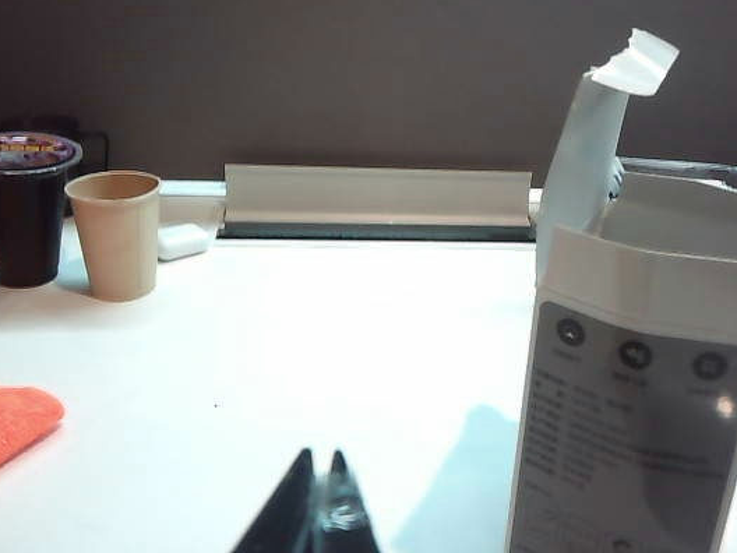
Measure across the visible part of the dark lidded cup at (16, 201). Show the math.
Actual span ≈ 13.5 cm
Edges: (16, 131), (16, 288)
Span in the image = 288 - 131 = 157 px
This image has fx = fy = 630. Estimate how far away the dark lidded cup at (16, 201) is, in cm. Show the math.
Depth = focal length × actual span / span in the image = 630 × 13.5 / 157 = 54.2 cm
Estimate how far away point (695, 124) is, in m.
0.804
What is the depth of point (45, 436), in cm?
38.2
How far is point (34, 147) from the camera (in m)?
0.537
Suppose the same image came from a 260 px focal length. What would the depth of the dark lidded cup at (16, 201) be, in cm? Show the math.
Depth = focal length × actual span / span in the image = 260 × 13.5 / 157 = 22.4 cm
